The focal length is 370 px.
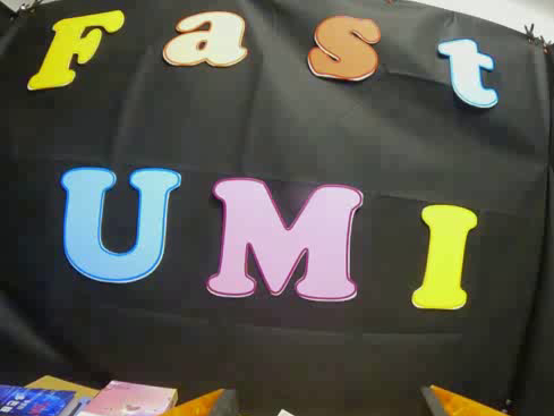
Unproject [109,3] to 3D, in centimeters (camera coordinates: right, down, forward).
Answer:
(-60.0, -79.7, 98.5)

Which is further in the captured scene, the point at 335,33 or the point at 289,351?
the point at 335,33

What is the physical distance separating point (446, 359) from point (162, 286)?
0.756m

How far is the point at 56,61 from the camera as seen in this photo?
96.3 centimetres

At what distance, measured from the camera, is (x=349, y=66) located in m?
0.933

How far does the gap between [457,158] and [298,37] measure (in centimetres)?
57.8

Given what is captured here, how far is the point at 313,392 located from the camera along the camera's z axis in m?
0.811

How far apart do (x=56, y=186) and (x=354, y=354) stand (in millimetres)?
940

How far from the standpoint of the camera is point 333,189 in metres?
0.881

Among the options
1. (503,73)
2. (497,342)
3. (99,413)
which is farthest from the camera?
(503,73)

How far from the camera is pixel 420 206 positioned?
2.860 feet

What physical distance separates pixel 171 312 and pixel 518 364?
97.1 centimetres

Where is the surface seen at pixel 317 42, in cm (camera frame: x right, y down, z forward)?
(9.4, -53.2, 94.3)

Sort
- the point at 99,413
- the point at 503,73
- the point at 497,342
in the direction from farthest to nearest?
1. the point at 503,73
2. the point at 497,342
3. the point at 99,413

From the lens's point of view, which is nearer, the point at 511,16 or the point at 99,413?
the point at 99,413

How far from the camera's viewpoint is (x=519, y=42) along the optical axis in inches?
37.39

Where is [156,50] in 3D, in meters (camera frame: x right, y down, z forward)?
(-0.360, -0.520, 0.949)

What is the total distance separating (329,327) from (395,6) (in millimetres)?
1095

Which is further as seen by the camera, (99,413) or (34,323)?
(34,323)

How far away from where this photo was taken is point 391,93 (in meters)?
0.918

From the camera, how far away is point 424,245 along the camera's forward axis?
85.8cm

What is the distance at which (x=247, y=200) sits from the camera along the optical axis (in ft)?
2.899

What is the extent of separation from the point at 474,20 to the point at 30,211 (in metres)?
1.516
